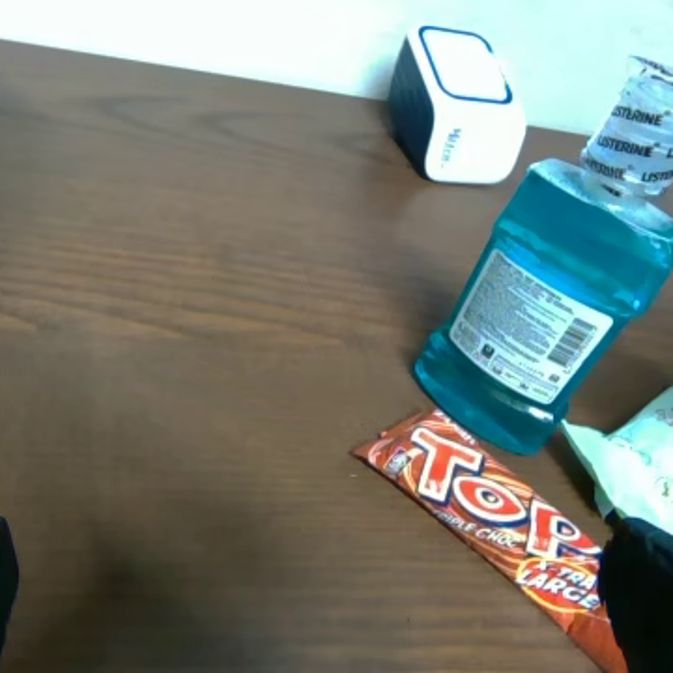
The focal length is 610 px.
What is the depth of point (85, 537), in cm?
22.9
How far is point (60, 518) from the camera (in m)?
0.232
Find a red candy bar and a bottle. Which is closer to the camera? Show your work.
Red candy bar: at (423, 455), depth ~ 27.3 cm
Bottle: at (576, 260), depth ~ 24.1 cm
Depths: 24.1 < 27.3
Closer: bottle
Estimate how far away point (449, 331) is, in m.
0.304
